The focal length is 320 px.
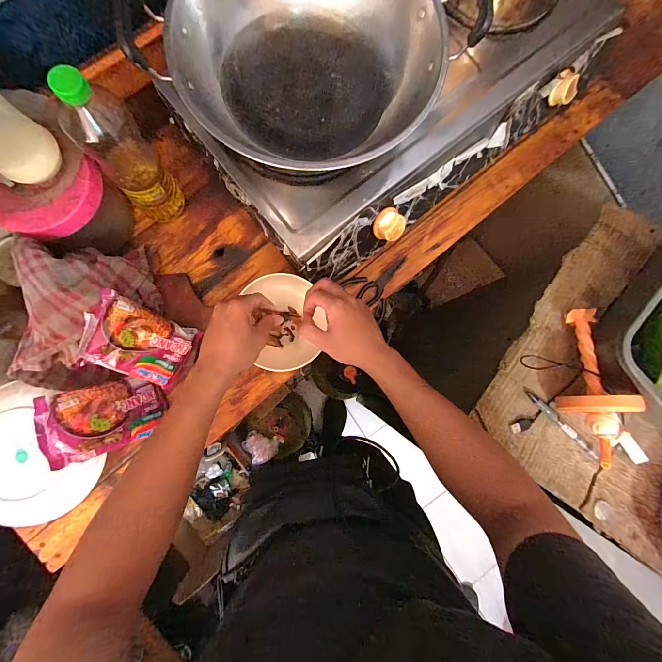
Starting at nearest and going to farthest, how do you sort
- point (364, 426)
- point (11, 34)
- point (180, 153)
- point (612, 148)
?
point (11, 34), point (180, 153), point (612, 148), point (364, 426)

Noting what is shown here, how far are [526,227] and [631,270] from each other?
738 mm

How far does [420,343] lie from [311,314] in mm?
847

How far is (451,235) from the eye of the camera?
1.942 feet

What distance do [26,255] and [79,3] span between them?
0.358 m

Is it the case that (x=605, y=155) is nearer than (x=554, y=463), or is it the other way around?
(x=554, y=463)

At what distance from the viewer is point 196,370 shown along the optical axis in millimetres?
379

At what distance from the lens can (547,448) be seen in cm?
43.6

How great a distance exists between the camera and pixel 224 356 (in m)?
0.379

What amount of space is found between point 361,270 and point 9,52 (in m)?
0.561

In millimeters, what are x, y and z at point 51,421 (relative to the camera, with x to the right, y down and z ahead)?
(-363, 117, 413)

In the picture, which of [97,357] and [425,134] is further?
[425,134]

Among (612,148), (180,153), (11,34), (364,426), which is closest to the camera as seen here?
(11,34)

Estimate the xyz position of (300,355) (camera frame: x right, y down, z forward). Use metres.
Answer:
(-0.051, 0.041, 0.539)

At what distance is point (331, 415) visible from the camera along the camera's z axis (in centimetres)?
141.6

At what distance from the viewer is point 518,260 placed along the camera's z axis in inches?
46.15

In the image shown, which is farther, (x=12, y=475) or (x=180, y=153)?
(x=180, y=153)

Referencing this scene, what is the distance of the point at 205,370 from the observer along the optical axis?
1.226 ft

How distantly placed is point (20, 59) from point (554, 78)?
2.600 ft

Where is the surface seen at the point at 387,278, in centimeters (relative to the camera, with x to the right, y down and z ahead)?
(10.1, -9.3, 57.0)

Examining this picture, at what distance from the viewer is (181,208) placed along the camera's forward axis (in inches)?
21.68

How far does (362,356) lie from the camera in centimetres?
40.5

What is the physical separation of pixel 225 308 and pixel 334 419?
1107 mm
